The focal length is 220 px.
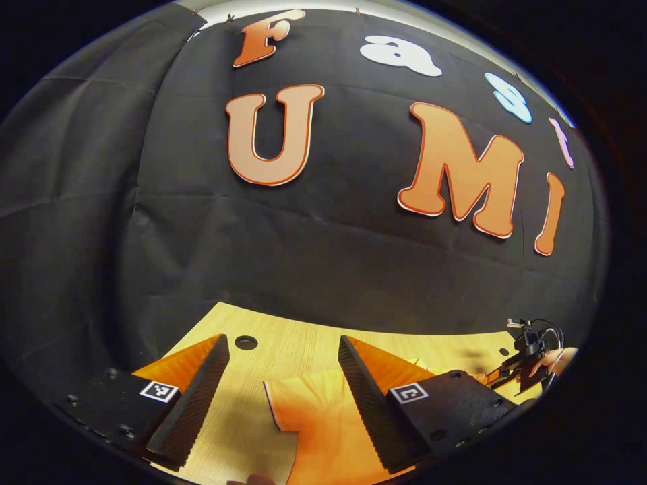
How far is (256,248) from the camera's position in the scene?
566 mm

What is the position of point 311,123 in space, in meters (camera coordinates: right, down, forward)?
(-0.015, -0.322, 0.442)

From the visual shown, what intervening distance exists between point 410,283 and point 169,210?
0.72m

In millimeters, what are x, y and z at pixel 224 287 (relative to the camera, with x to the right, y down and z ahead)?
(-310, 166, 618)

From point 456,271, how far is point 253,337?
1.851 ft

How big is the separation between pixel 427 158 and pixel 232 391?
0.67m

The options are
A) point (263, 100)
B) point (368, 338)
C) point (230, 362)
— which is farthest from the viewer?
point (368, 338)

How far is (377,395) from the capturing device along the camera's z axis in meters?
0.07

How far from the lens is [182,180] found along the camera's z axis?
0.49 meters

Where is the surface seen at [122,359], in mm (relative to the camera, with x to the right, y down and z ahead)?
(-720, 508, 413)

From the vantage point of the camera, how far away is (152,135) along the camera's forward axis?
16.47 inches

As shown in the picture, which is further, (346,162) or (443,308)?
(443,308)

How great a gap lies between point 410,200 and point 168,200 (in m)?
0.65

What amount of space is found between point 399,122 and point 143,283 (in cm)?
89.7

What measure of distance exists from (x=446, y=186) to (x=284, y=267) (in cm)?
48.0

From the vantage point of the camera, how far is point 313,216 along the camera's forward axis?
1.690 feet

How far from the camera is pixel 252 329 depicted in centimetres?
48.6

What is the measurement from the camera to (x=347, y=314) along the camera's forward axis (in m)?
0.59

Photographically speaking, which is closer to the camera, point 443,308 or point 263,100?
point 263,100

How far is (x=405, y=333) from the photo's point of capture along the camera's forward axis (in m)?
0.58

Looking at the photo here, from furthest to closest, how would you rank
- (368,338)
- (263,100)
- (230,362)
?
(368,338)
(263,100)
(230,362)

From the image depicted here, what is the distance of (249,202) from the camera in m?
0.53

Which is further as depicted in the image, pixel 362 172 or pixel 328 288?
pixel 328 288
